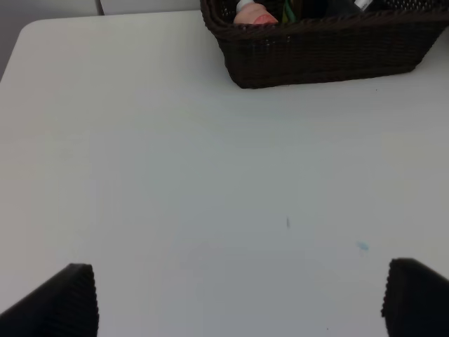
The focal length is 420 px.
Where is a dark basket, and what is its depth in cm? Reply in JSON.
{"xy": [322, 49], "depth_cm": 46.2}
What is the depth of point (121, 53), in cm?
56.8
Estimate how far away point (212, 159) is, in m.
0.455
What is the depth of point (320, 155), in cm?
45.8
